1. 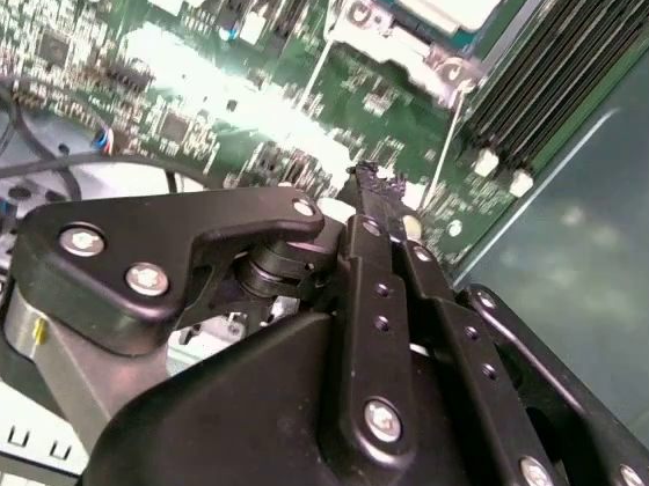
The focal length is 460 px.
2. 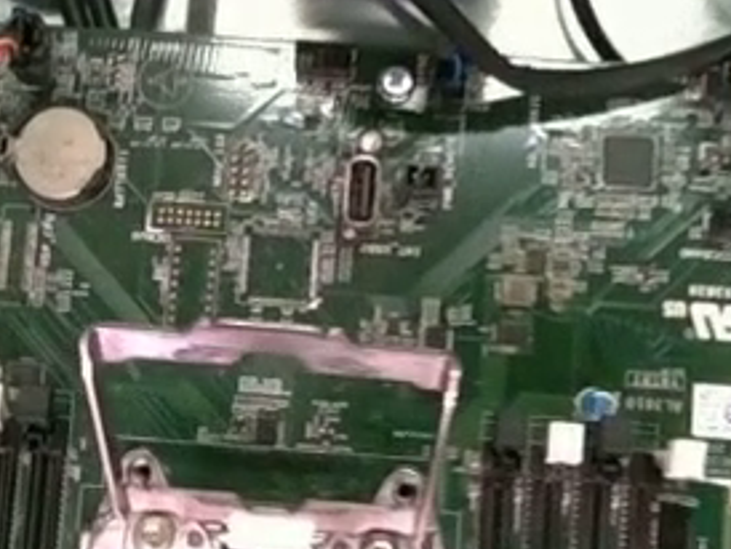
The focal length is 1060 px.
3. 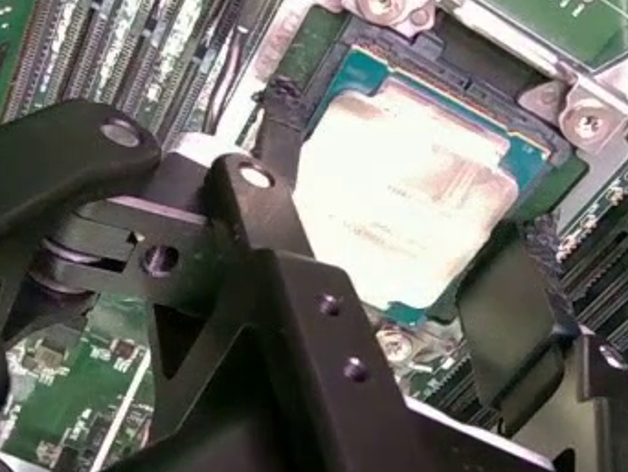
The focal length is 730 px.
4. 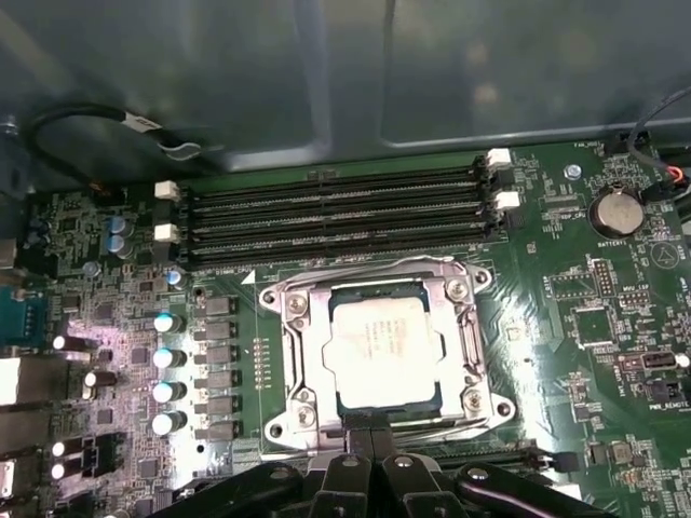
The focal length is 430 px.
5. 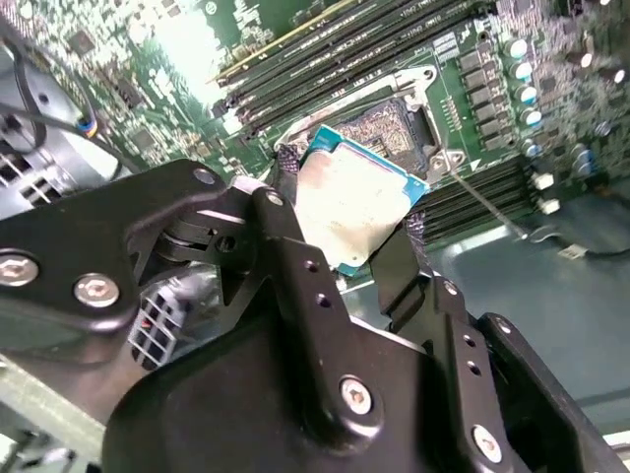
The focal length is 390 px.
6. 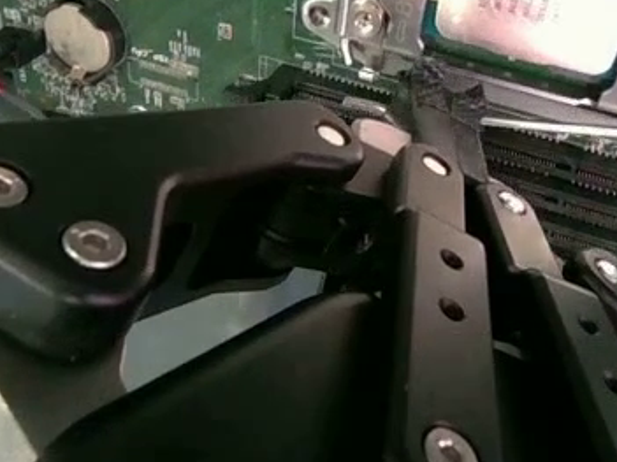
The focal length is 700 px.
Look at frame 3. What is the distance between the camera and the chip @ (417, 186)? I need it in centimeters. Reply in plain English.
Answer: 14.6 cm or so.
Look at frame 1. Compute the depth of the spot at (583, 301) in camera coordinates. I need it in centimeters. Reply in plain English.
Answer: The camera is 21.2 cm from the spot at (583, 301).
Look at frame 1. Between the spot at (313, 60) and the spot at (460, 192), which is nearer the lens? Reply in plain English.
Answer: The spot at (313, 60), I think.
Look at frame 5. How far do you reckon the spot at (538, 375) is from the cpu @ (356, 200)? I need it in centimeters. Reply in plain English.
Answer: Somewhere around 7.8 cm.
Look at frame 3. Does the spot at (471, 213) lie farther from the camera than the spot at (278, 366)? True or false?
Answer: True
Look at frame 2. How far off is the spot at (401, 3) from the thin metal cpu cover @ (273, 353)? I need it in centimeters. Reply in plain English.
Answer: My estimate is 8.8 cm.
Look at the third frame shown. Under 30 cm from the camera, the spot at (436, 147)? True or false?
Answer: True
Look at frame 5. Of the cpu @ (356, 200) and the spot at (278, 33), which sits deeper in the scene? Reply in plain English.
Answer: The spot at (278, 33) is the farther one.
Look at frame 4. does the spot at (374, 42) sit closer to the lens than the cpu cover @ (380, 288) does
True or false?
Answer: True
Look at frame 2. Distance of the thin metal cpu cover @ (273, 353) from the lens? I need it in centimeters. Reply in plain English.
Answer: It's about 22.5 cm away.
